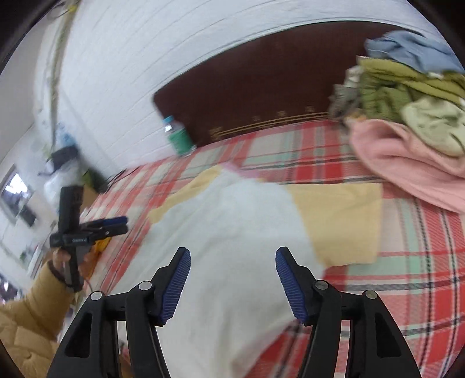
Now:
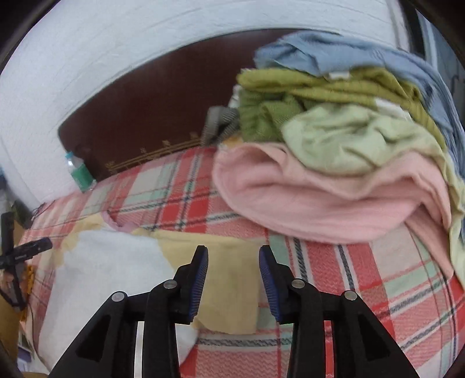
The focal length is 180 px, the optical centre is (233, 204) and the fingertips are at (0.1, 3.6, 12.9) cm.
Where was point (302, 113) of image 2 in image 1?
[413, 101]
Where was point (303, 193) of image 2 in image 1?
[418, 166]
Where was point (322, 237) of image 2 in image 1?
[437, 202]
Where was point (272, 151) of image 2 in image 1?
[397, 128]
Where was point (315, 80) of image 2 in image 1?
[419, 75]
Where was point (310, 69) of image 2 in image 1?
[414, 65]
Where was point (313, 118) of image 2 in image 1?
[421, 107]
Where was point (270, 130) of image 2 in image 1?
[390, 112]
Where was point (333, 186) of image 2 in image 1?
[444, 162]
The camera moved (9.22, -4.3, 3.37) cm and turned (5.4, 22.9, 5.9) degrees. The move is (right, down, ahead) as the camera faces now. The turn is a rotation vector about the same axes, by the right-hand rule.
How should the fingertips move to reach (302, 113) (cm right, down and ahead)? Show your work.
Match in image 1: (413, 101)
Lens distortion: too large to triangulate
Depth by eye ≈ 19.8 cm
Right of the camera ≈ 8.9 cm
Down from the camera ≈ -11.7 cm
From the fingertips = (right, down, depth) − fingertips = (8.9, -11.7, 19.8) − (0.1, 3.6, 12.9) = (8.8, -15.3, 6.9) cm
Between the fingers? no
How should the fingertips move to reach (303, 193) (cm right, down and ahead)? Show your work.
Match in image 1: (418, 166)
Lens distortion: too large to triangulate
Depth by eye ≈ 18.7 cm
Right of the camera ≈ 7.8 cm
Down from the camera ≈ -1.2 cm
From the fingertips = (right, down, depth) − fingertips = (7.8, -1.2, 18.7) − (0.1, 3.6, 12.9) = (7.7, -4.8, 5.8) cm
Between the fingers? no
